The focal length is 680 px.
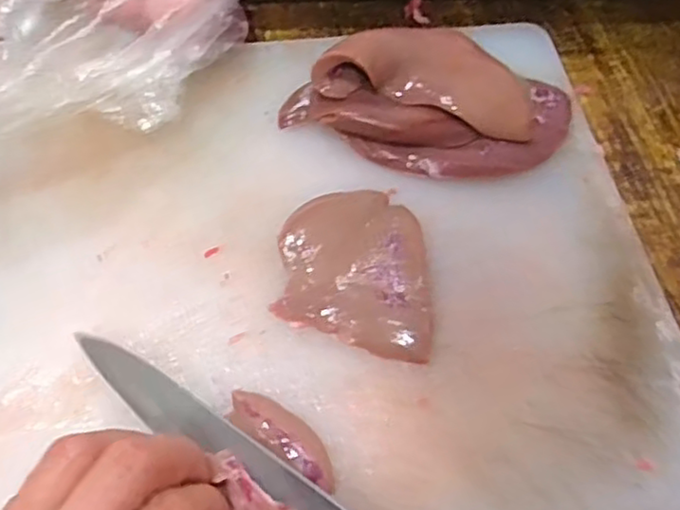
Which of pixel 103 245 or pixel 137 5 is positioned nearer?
pixel 103 245

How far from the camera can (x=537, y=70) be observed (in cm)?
40.4

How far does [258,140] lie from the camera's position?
1.193 feet

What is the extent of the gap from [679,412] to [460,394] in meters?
0.098

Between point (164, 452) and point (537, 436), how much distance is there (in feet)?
0.506

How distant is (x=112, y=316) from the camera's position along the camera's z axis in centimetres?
30.5

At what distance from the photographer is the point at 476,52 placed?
379 millimetres

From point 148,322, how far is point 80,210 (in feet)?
0.226

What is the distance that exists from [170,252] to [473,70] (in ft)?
0.617

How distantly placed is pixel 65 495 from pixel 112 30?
0.245m

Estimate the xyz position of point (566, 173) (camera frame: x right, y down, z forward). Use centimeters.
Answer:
(12.0, -4.3, 35.6)

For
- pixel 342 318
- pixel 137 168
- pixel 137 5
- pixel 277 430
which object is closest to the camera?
pixel 277 430

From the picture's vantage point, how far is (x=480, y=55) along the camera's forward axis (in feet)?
1.236

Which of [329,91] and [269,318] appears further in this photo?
[329,91]

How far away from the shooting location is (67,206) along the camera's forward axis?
1.087 feet

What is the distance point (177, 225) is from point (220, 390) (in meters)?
0.088

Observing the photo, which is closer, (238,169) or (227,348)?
(227,348)

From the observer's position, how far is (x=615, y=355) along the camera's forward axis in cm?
30.6

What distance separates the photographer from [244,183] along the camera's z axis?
350 millimetres

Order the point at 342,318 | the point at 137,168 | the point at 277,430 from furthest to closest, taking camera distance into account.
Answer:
the point at 137,168 → the point at 342,318 → the point at 277,430

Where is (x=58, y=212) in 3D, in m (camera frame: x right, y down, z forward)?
(-0.133, -0.020, 0.329)

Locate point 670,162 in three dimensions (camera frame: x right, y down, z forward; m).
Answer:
(0.188, -0.053, 0.379)

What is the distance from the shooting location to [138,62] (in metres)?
0.330
